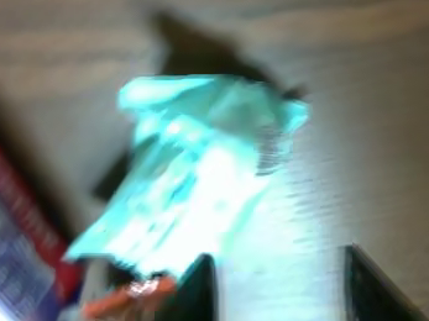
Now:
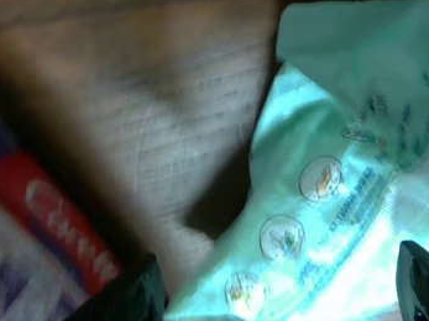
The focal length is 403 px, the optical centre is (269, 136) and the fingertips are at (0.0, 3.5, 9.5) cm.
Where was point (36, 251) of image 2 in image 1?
out of view
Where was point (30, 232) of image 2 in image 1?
out of view
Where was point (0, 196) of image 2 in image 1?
out of view
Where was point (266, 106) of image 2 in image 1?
[137, 128]
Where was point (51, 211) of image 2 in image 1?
[3, 176]
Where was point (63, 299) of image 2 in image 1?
[2, 228]
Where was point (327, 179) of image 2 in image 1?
[166, 173]
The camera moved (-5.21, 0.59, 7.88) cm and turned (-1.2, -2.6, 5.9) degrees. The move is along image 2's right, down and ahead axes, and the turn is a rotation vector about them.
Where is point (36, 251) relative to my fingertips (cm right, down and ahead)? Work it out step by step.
In image 1: out of view, so can't triangulate
Depth ≈ 10.4 cm
Right of the camera = (x − centre x) × depth / focal length = (36 − 269) × 10.4 / 403 = -6.0 cm
Down from the camera = (y − centre y) × depth / focal length = (251 − 136) × 10.4 / 403 = 3.0 cm
Offset = (right, down, depth) − fingertips = (-6.0, 3.0, 10.4) − (0.0, 3.5, 9.5) = (-6.0, -0.5, 0.9) cm
If I closed now, would that point be between the fingertips? no
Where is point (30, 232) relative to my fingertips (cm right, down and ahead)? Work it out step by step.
In image 1: out of view, so can't triangulate
Depth ≈ 10.4 cm
Right of the camera = (x − centre x) × depth / focal length = (30 − 269) × 10.4 / 403 = -6.2 cm
Down from the camera = (y − centre y) × depth / focal length = (232 − 136) × 10.4 / 403 = 2.5 cm
Offset = (right, down, depth) − fingertips = (-6.2, 2.5, 10.4) − (0.0, 3.5, 9.5) = (-6.2, -1.0, 0.9) cm
If I closed now, would that point be between the fingertips? no
